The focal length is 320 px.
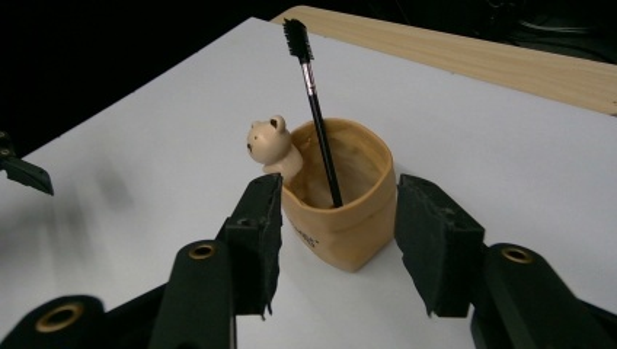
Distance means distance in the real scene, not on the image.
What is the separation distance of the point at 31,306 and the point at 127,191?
130 millimetres

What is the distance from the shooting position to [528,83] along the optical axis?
319mm

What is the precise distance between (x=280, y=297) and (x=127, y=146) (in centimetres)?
31.4

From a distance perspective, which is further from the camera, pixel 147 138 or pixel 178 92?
pixel 178 92

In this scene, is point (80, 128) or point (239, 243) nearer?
point (239, 243)

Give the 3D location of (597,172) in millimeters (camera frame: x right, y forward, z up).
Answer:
(201, 218, 1)

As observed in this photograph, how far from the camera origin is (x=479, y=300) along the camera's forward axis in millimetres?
70

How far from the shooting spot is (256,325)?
8.45 inches

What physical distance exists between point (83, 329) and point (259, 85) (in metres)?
0.392

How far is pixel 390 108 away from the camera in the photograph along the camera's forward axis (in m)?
0.319

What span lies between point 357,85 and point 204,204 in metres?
0.209

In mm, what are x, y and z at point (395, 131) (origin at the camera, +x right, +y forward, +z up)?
(82, 297, 40)

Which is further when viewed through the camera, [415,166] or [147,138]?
[147,138]

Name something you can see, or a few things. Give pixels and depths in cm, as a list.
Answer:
- black brush (316, 102): 19.8 cm
- cup (342, 208): 16.3 cm

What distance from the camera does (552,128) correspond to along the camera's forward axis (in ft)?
0.822

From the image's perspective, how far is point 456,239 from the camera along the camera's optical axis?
6.9cm

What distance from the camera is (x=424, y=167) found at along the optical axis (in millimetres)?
261

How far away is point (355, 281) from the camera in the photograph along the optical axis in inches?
8.44
